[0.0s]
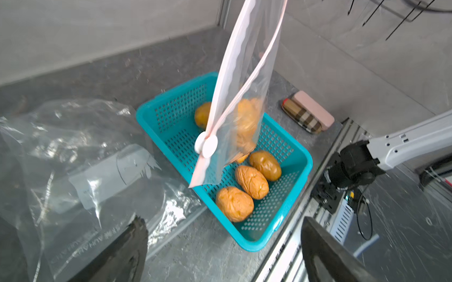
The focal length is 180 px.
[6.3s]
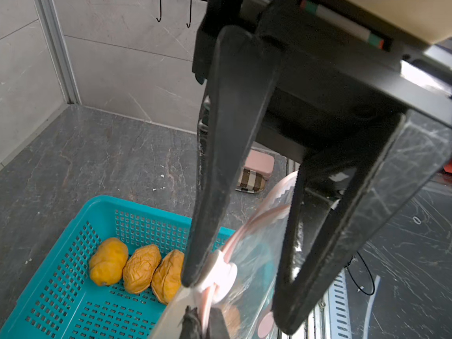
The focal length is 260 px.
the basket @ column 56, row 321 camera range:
401 mm
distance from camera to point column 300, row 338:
478 mm
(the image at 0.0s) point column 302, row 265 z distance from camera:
414 mm
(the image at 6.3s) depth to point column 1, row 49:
594 mm
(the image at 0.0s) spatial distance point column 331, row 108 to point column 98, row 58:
891 mm
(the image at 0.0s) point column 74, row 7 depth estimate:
451 mm
